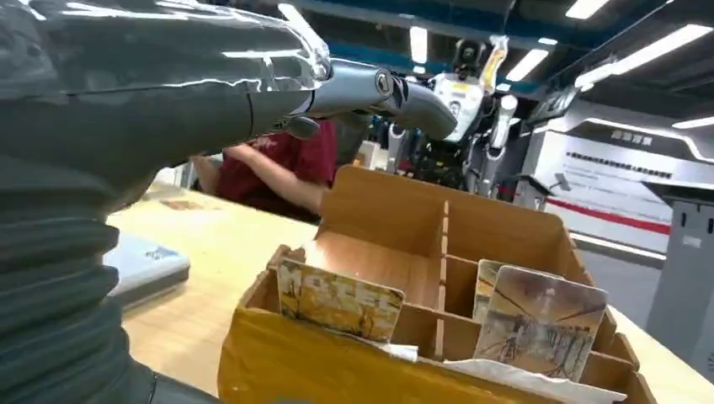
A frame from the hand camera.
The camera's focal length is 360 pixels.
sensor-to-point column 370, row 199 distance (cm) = 30.7
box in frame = YES
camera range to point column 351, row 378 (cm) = 16.8
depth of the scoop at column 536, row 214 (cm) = scoop not found
